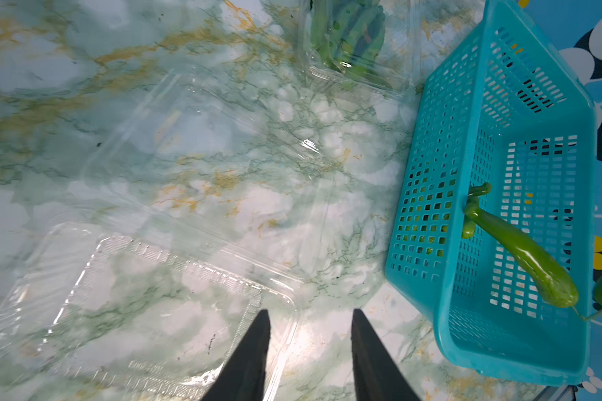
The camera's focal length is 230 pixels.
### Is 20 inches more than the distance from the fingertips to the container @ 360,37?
Yep

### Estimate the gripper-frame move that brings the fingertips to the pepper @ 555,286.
6.8 inches right, 1.5 inches down, 2.0 inches forward

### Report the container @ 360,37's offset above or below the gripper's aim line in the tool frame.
4.6 inches up

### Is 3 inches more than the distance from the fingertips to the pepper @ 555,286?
Nope

